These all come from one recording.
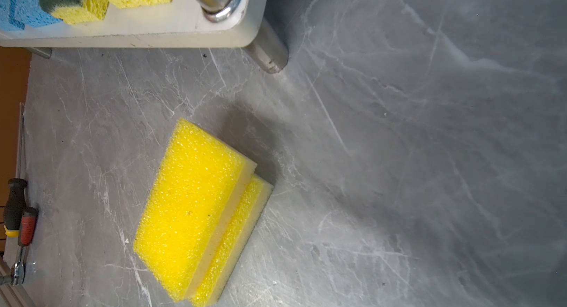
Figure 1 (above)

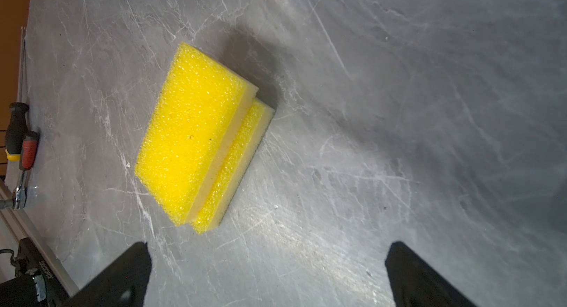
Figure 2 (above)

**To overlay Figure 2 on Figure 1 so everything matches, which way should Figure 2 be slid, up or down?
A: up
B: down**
B

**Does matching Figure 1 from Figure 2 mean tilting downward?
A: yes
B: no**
B

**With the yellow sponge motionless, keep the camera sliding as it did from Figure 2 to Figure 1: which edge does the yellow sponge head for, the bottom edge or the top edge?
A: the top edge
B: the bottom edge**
B

